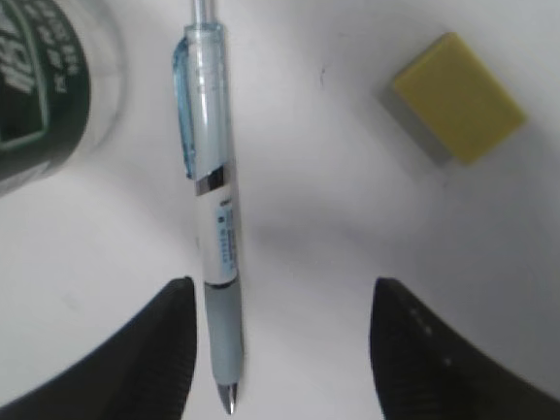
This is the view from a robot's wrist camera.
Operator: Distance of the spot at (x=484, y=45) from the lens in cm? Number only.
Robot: 13.4
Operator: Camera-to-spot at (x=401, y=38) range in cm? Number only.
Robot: 13.6
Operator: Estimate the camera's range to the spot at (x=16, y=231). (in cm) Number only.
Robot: 17.2
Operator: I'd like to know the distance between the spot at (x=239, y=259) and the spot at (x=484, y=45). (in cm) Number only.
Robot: 10.1
